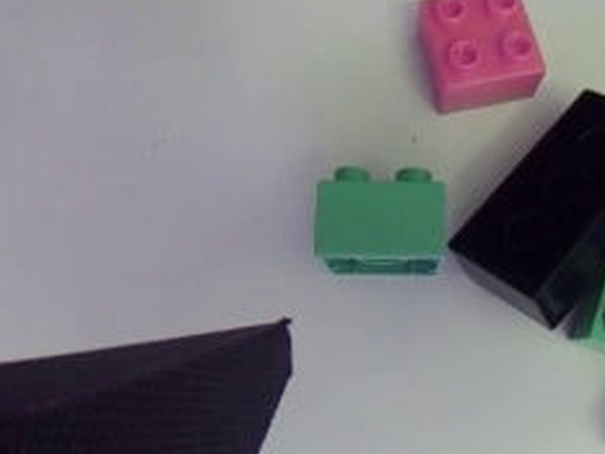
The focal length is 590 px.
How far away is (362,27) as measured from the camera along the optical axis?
0.187m

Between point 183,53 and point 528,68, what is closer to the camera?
point 528,68

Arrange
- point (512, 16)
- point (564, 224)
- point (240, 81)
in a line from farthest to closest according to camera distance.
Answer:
1. point (240, 81)
2. point (512, 16)
3. point (564, 224)

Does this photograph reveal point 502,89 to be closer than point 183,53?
Yes

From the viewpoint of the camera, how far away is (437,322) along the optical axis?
164 millimetres

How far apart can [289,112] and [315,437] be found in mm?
97

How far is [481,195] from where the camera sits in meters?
0.169

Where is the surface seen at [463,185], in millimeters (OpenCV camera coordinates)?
(48, -12, 171)

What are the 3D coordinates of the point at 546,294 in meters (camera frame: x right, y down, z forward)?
(0.058, 0.017, 0.133)

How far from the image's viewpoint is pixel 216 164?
184mm

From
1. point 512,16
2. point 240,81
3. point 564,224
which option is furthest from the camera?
point 240,81

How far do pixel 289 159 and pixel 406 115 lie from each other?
0.038 meters

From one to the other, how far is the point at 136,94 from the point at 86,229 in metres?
0.047

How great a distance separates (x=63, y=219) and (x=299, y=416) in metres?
0.099

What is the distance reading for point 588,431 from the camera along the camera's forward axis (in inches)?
5.89

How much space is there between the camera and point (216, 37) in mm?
194

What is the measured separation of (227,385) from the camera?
95 millimetres

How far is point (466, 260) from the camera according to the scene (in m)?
0.147

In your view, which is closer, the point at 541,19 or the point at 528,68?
the point at 528,68

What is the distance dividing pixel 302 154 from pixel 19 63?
122 mm

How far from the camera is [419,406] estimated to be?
159mm

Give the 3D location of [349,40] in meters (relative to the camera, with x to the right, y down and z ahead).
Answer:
(0.014, -0.061, 0.186)

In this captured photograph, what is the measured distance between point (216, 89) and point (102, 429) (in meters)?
0.141
